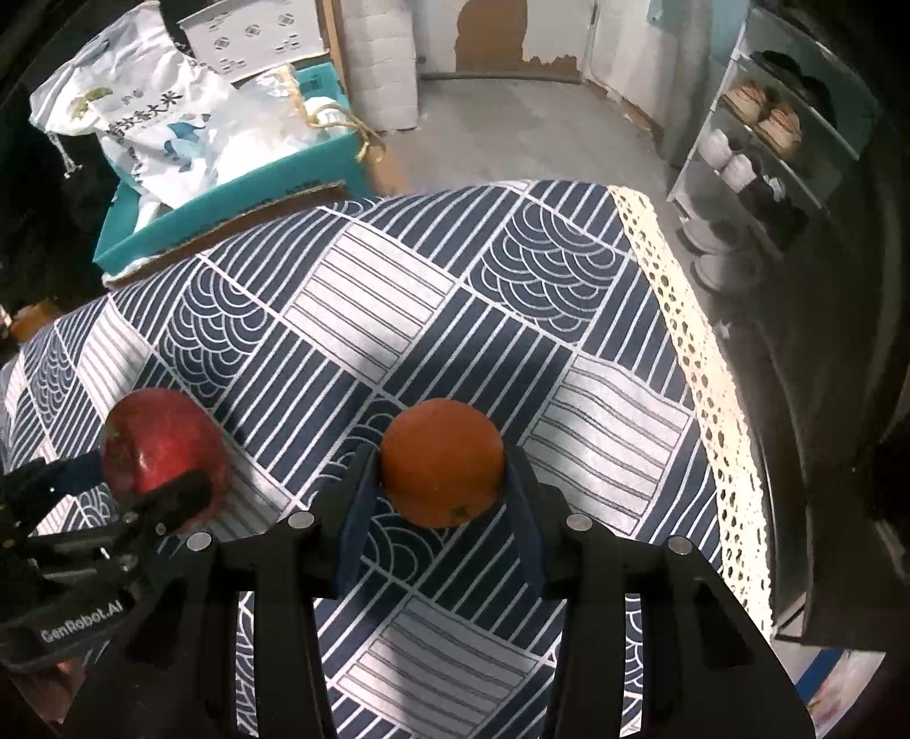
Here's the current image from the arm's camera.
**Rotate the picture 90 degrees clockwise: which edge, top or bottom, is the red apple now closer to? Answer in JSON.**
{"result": "top"}

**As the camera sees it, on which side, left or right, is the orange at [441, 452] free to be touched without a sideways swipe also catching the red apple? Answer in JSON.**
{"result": "right"}

